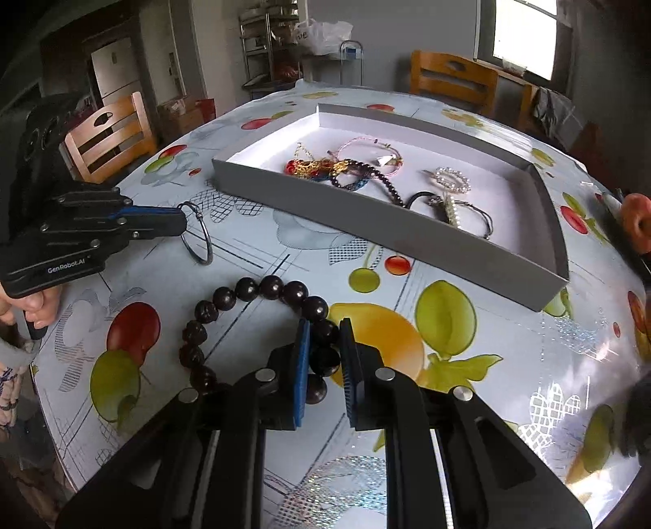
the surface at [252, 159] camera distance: 24 cm.
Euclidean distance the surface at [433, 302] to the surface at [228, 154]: 21 cm.
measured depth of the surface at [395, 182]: 22 cm.
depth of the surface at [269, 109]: 41 cm.
